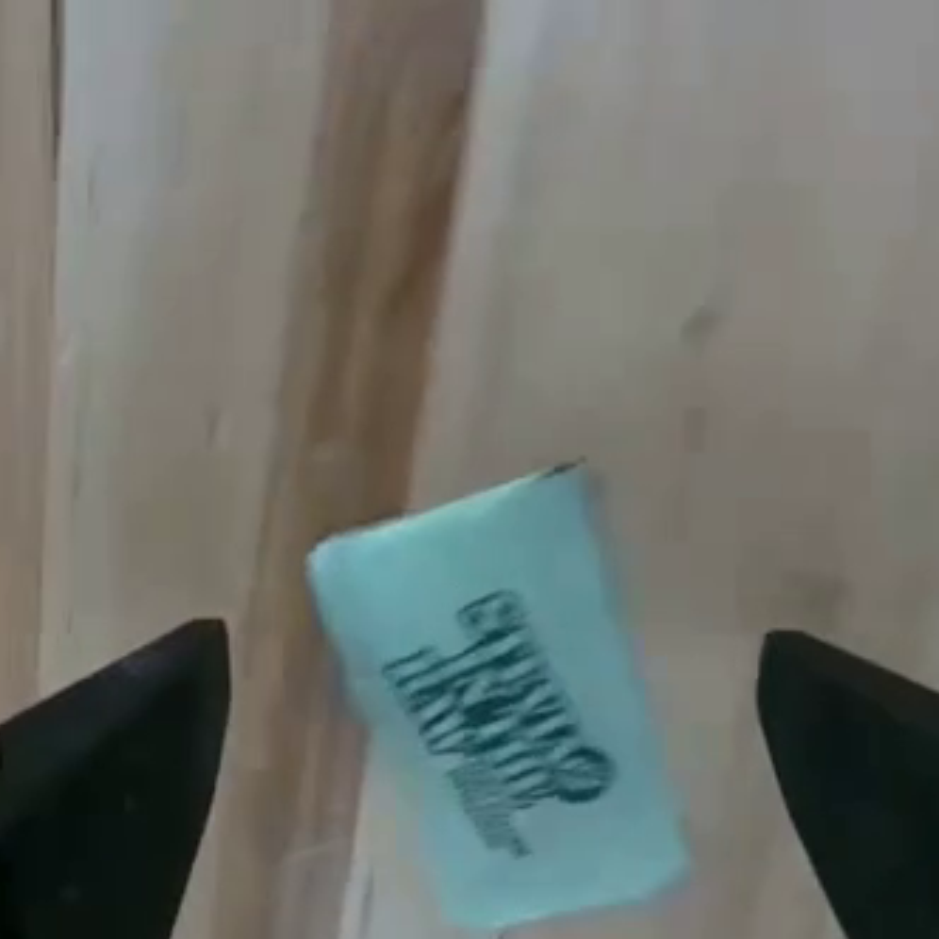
In the camera's picture, would you move the gripper up or down to point at the pale green packet? down
Work out how far the pale green packet is from the camera's viewpoint. (in mm) Just the number. 136
